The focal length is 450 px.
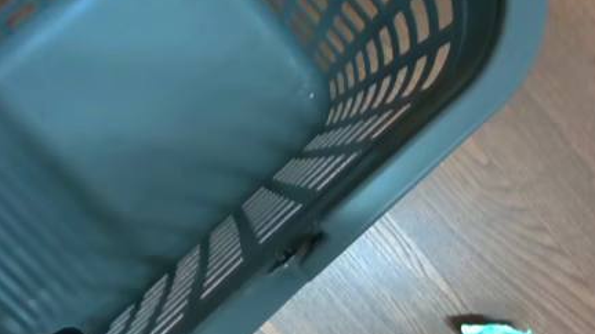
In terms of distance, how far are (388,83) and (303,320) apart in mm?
253

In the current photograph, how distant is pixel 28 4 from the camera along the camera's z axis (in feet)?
1.25

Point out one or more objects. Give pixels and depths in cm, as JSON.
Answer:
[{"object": "grey basket", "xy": [163, 126], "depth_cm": 41.2}]

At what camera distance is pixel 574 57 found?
0.49m

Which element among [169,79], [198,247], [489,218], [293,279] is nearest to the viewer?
[293,279]

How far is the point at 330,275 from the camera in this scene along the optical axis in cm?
44.2

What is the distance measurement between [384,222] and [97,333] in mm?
283

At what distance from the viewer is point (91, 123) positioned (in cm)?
40.5

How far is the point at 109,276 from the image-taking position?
39.8 cm

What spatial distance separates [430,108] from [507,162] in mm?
338

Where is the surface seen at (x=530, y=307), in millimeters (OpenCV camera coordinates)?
(257, 154, 464)

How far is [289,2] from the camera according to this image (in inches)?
15.01

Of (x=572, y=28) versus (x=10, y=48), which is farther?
(x=572, y=28)

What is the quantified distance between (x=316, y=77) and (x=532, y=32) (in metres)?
0.26

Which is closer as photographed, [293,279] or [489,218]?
[293,279]

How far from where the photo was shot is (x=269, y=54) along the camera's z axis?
0.43m

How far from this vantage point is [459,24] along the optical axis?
0.21 meters

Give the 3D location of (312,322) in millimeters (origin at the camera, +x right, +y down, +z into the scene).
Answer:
(16, 155, 438)
